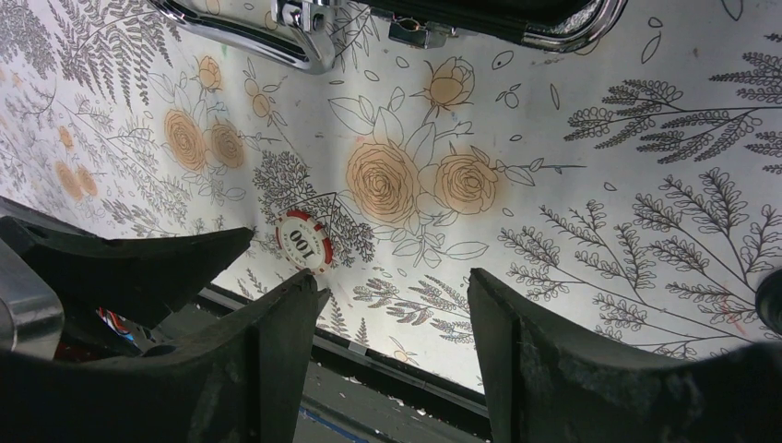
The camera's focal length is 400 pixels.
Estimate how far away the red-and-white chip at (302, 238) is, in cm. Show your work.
Real size ≈ 4.0 cm
Edges: (288, 211), (320, 272)
Size in the image = √((320 − 288)² + (272 − 211)²) = 69 px
Depth = focal length × real size / size in the image = 400 × 4.0 / 69 = 23.2 cm
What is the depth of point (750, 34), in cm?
10.3
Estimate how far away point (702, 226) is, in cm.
12.6
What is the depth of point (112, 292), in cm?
18.2
